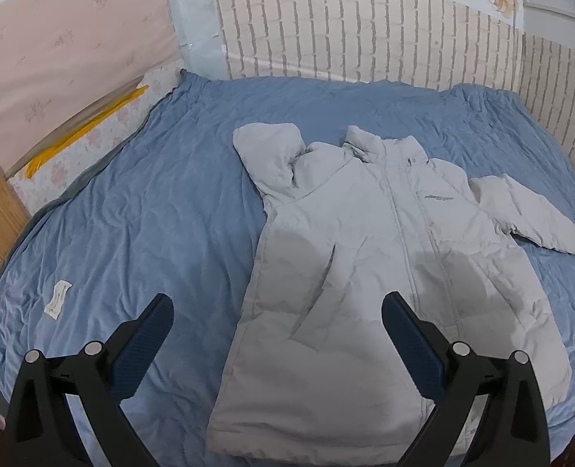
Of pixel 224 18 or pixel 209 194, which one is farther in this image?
pixel 224 18

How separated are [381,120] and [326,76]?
580mm

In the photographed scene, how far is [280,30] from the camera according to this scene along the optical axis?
983mm

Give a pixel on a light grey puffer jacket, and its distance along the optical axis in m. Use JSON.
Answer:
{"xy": [362, 259], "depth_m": 0.394}

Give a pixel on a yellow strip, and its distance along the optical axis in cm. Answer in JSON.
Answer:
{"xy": [83, 128], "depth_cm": 63.0}

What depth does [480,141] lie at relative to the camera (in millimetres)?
719

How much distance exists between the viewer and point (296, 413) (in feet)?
0.705

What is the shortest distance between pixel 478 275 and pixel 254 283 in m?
0.380

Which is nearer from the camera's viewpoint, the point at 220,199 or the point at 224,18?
the point at 220,199

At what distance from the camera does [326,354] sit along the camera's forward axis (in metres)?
0.279

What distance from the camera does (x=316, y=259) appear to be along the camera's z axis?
397mm

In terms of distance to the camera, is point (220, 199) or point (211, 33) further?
point (211, 33)

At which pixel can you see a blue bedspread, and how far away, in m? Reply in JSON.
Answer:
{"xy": [144, 218], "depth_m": 0.530}

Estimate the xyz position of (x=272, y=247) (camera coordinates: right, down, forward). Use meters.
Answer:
(-0.024, 0.022, 0.418)

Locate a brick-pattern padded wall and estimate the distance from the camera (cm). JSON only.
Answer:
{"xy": [358, 33], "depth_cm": 97.3}

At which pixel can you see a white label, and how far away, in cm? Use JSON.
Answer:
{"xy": [57, 299], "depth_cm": 36.1}

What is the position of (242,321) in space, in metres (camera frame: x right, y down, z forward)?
(-0.059, 0.117, 0.328)

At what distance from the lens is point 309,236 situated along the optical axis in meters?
0.430

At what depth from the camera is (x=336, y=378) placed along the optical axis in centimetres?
25.2

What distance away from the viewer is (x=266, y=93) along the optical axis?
3.397ft

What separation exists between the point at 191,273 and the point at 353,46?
50.64 inches

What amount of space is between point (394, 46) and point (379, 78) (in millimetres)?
208
